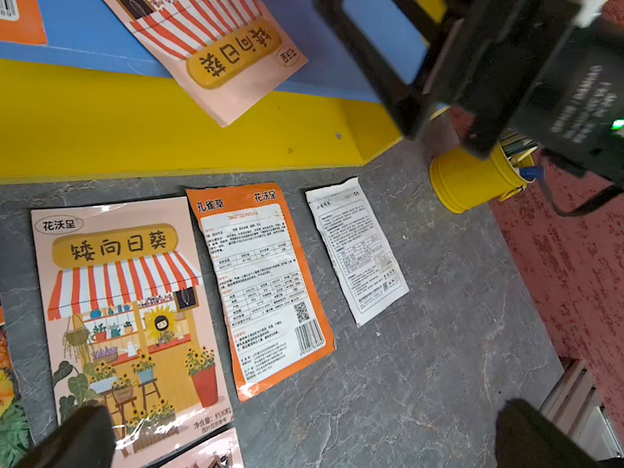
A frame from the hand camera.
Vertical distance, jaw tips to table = 23.0 centimeters.
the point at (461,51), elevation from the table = 26.7 centimeters.
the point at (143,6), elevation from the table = 14.5 centimeters.
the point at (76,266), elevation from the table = 0.0 centimeters.
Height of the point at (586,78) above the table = 28.7 centimeters.
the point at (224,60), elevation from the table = 14.7 centimeters.
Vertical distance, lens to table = 31.7 centimeters.
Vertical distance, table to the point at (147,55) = 14.4 centimeters.
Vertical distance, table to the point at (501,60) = 27.1 centimeters.
